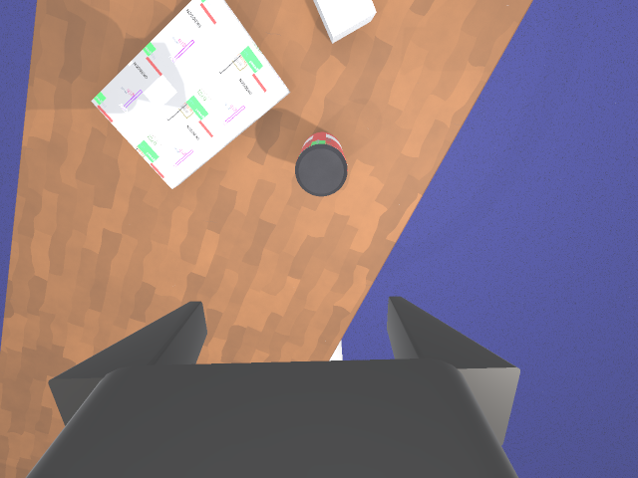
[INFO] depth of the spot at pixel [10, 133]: 111.8 cm
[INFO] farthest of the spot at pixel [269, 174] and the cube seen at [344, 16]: the spot at pixel [269, 174]
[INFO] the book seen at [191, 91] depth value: 42.1 cm
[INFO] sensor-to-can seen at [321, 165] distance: 34.3 cm
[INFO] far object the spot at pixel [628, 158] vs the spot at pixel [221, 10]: the spot at pixel [628, 158]
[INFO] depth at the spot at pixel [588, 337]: 137.9 cm
